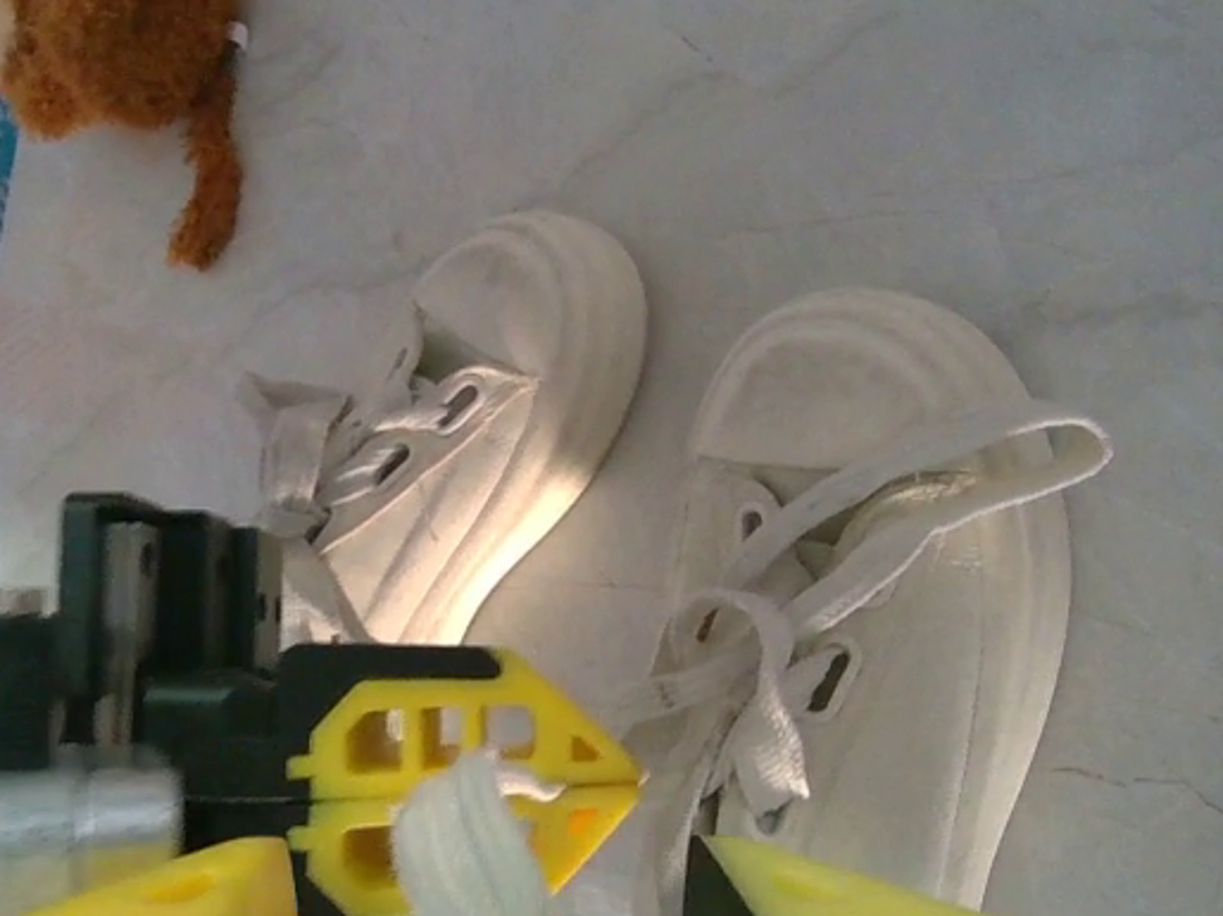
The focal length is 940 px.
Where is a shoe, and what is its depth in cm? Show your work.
Position in the image: (843, 707)
Opposite edges: (664, 632), (1042, 730)
Size in the image = sqrt((1042 - 664)**2 + (730 - 632)**2) = 390 px
Actual size ~ 9.8 cm
Distance from the camera = focal length * actual size / size in the image = 940 * 9.8 / 390 = 23.6 cm
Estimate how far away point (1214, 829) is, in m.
0.226
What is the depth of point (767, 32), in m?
0.310
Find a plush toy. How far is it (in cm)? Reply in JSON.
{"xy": [82, 41], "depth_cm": 43.8}
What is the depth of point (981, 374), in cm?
23.2
